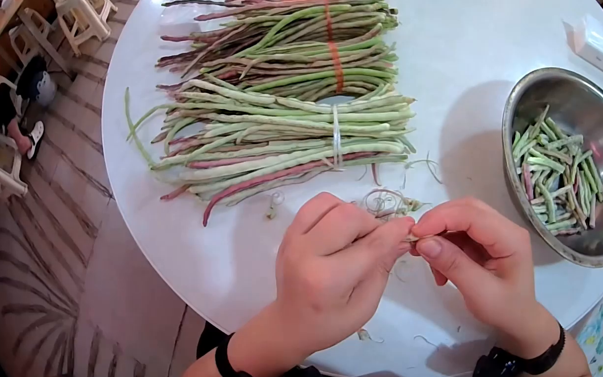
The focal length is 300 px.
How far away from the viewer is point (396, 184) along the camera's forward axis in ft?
1.156

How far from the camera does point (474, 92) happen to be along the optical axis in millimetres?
372

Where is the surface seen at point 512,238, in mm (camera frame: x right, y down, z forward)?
(140, 38, 169)

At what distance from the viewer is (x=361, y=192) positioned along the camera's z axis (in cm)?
35.5

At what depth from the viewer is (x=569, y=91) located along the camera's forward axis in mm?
284

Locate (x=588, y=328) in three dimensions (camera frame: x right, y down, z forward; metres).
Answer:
(0.717, 0.420, 0.473)

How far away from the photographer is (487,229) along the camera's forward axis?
0.176 meters

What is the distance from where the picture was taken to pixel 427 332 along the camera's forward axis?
0.300m

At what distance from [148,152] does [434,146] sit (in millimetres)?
402

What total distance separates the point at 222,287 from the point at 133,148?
0.824 feet

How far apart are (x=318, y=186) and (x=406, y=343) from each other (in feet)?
0.702

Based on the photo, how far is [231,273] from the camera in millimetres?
351

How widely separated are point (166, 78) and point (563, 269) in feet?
2.158

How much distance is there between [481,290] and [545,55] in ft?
1.599

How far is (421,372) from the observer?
28.9 centimetres

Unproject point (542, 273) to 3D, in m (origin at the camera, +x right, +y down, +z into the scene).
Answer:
(0.297, 0.121, 0.289)

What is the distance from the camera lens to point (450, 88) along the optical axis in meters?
0.377

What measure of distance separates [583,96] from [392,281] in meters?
0.376
